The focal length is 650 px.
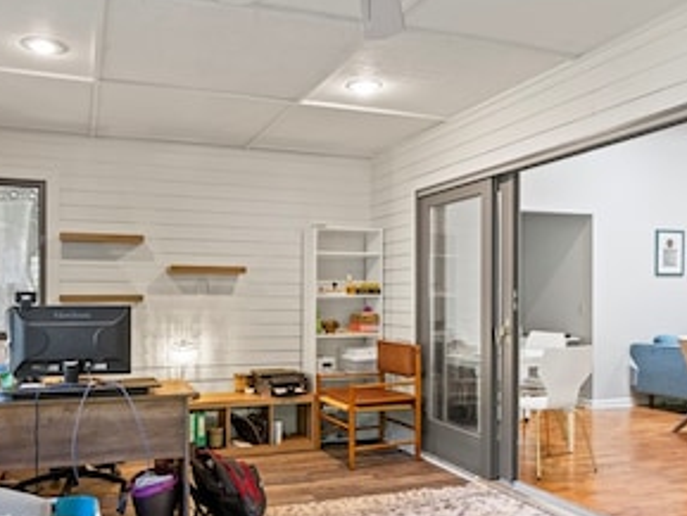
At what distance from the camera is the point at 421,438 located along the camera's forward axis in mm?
4962

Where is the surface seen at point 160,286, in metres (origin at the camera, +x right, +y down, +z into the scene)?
(-1.49, 0.25, 5.16)

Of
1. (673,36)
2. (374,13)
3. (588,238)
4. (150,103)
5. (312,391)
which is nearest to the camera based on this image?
(374,13)

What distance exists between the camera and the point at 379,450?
504 centimetres

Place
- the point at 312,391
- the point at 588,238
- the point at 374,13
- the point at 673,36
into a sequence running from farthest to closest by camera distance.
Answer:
1. the point at 588,238
2. the point at 312,391
3. the point at 673,36
4. the point at 374,13

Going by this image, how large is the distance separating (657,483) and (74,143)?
4759 millimetres

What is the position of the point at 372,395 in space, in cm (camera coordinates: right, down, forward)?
(21, 108, 495)

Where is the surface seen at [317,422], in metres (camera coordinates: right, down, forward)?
(-0.22, 1.33, 5.11)

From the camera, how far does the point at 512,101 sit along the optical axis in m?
4.14

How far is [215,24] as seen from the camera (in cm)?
308

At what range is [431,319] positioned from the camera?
5029 millimetres

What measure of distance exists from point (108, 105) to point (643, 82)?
10.3 feet

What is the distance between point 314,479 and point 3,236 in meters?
2.92

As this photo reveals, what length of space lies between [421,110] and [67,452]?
309cm

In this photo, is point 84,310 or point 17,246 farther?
point 17,246

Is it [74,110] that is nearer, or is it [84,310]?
[84,310]

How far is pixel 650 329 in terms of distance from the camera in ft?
23.6

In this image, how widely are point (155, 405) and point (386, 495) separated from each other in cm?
161

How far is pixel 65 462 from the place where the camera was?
2.93 metres

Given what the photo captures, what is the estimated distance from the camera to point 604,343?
22.9 feet

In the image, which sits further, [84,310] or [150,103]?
[150,103]

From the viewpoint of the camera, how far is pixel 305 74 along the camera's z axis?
374 centimetres

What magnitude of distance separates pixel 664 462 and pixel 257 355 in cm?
319
